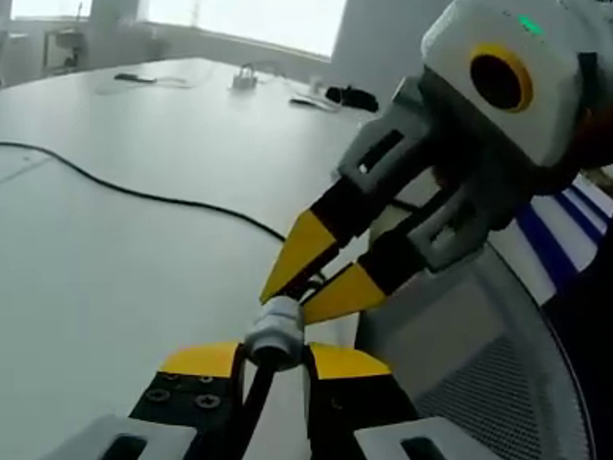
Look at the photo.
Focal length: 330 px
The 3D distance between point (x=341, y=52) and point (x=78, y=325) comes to 2.4 meters.
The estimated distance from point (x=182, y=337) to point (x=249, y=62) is 2.5 meters.
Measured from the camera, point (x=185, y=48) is 2.4 meters away.
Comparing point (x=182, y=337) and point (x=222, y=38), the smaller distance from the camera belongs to point (x=182, y=337).
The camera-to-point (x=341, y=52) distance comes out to 2.1 meters.
